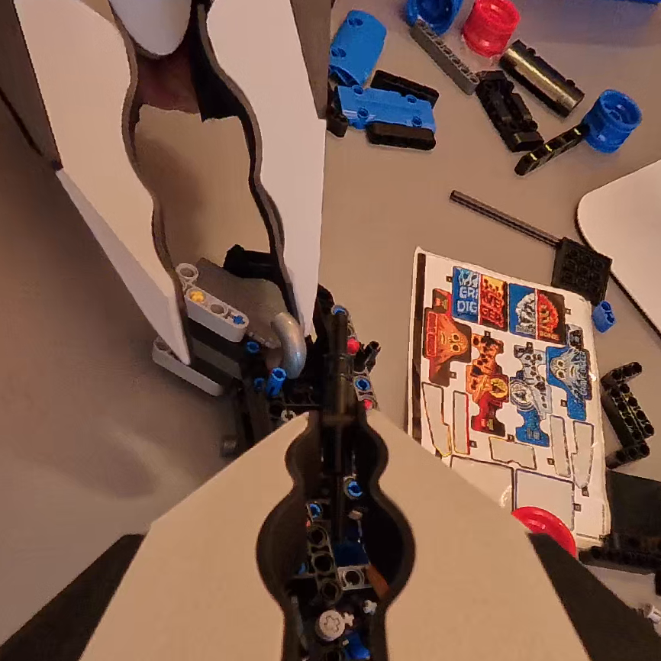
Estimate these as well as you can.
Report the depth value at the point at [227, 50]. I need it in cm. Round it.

Approximately 19 centimetres.

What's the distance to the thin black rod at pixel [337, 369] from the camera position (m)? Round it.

It's 0.15 metres away.

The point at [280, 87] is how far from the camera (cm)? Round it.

Looks like 20 centimetres.

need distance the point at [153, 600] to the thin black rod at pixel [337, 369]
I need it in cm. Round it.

The distance is about 8 centimetres.

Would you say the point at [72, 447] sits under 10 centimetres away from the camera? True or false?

False.

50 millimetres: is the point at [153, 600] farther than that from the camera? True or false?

True.

